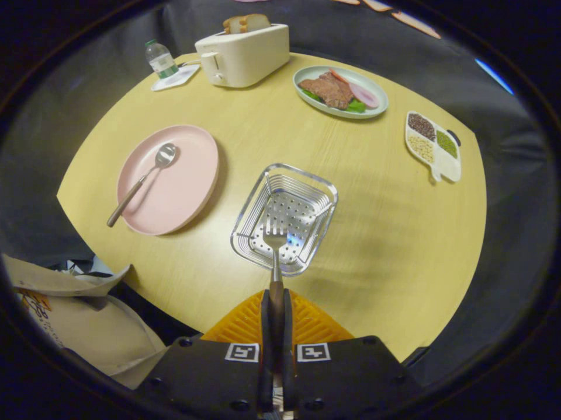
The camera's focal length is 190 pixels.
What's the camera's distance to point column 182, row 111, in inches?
13.0in
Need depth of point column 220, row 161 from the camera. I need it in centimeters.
30.0cm
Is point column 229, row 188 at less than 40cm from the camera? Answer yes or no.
Yes
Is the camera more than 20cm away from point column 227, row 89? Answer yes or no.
Yes
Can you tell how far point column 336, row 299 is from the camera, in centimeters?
24.7cm
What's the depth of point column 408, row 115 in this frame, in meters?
0.292m
